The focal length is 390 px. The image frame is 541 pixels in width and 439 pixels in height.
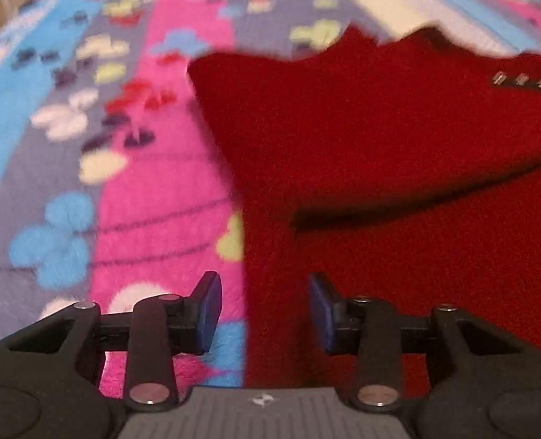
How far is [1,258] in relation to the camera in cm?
20.9

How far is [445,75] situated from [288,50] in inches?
6.83

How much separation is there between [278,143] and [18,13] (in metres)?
0.682

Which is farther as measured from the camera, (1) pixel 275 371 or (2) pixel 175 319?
(1) pixel 275 371

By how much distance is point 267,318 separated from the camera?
0.176 meters

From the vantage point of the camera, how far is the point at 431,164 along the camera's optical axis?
23.9 cm

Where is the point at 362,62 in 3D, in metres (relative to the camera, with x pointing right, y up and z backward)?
(0.087, 0.145, -0.334)

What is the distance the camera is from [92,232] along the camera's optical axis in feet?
0.751

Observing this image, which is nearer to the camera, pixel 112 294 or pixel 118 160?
pixel 112 294

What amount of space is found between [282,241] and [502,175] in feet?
0.564

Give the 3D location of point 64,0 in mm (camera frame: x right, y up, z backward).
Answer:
(-384, 397, -559)

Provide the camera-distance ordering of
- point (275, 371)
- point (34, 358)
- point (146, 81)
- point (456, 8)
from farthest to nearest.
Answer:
point (456, 8), point (146, 81), point (275, 371), point (34, 358)

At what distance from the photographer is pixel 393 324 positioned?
0.090 metres

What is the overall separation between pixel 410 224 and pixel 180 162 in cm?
16.5

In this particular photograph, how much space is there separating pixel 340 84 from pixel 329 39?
162mm

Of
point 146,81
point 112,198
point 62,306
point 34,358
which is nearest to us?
point 34,358

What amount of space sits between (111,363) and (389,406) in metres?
0.156

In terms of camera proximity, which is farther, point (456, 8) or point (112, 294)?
point (456, 8)

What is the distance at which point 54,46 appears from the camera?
1.387 ft

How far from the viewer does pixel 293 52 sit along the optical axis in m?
0.396

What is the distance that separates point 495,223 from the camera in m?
0.225

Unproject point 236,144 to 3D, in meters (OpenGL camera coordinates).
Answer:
(-0.022, 0.048, -0.244)

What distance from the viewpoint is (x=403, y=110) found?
28.5 centimetres
